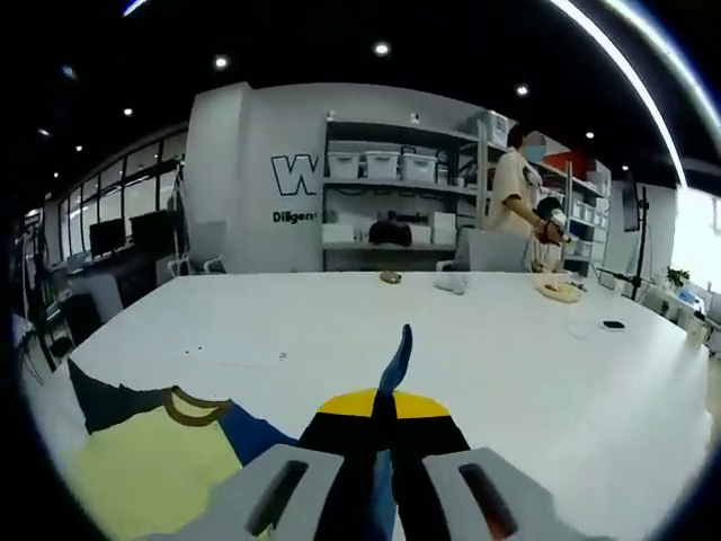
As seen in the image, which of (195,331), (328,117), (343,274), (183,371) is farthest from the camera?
(328,117)

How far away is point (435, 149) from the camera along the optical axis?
2.380 m

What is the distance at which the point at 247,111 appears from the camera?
1.813m

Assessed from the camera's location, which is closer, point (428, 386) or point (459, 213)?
point (428, 386)

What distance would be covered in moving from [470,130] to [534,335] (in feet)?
8.681

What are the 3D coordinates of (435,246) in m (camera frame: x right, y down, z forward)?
(0.553, -0.336, 2.103)

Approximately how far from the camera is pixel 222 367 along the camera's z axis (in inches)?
14.11

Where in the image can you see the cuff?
(395,358)

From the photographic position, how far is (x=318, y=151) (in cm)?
220.4

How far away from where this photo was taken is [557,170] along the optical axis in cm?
203.7

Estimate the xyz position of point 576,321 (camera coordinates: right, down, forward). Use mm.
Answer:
(654, 125, 560)

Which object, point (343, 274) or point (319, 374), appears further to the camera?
point (343, 274)

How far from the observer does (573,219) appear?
2229 mm

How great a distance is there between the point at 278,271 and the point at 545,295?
8.122 ft

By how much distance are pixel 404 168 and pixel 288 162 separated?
1259mm

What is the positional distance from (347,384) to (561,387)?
15.76 inches

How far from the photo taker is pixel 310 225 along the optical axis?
7.989 feet

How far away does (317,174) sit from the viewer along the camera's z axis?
2.282 metres
